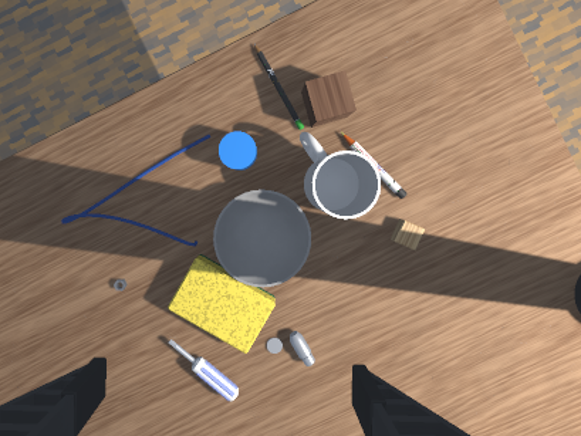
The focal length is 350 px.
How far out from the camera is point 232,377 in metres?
0.451

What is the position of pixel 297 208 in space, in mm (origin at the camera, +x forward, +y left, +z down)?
(401, -5, -13)

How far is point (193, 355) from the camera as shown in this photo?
444mm

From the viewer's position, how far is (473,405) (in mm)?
479

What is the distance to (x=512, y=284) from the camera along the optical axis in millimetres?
466

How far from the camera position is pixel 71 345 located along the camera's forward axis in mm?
430

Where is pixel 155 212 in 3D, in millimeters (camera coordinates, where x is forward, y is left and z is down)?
(420, 172, -8)

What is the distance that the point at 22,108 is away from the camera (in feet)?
4.118

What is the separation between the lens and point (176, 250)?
0.427m

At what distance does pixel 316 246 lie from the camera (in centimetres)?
44.1

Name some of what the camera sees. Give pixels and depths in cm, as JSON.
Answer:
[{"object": "sponge", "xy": [222, 304], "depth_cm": 41.2}, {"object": "mug", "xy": [340, 181], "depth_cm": 43.0}, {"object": "plug", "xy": [301, 348], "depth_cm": 43.6}, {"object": "cylinder", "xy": [237, 151], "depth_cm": 38.5}, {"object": "screwdriver", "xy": [210, 375], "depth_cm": 42.8}, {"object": "bowl", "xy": [262, 237], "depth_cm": 43.0}]

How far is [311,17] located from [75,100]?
125.6cm
